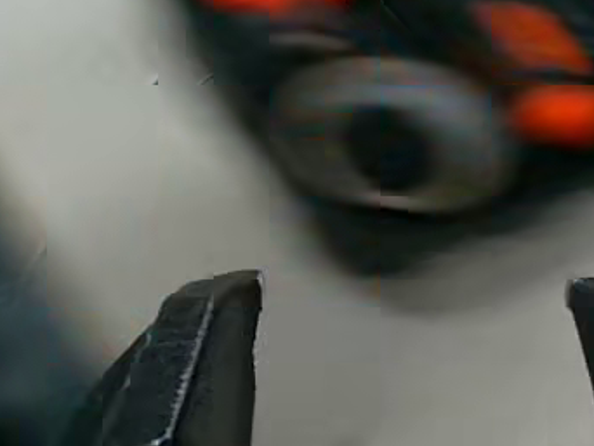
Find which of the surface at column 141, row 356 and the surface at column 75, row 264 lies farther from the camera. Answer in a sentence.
The surface at column 75, row 264 sits farther back.
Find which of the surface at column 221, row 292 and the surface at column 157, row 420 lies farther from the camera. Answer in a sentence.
The surface at column 221, row 292 sits farther back.
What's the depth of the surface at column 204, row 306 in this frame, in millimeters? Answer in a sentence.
Its depth is about 82 mm.
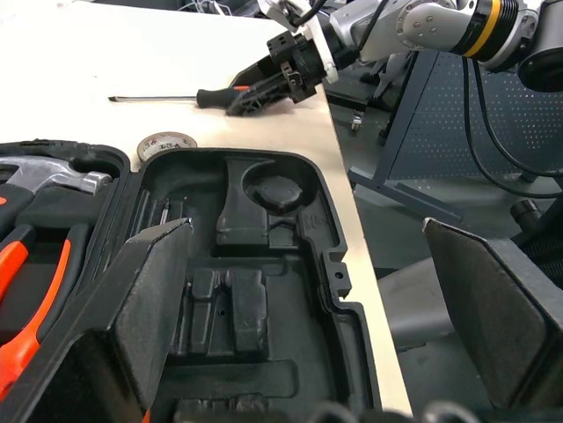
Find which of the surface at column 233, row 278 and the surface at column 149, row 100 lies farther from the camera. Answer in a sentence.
The surface at column 149, row 100 sits farther back.
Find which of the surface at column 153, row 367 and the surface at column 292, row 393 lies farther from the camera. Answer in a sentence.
The surface at column 292, row 393 sits farther back.
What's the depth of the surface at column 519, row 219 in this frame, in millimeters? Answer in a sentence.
Its depth is about 600 mm.
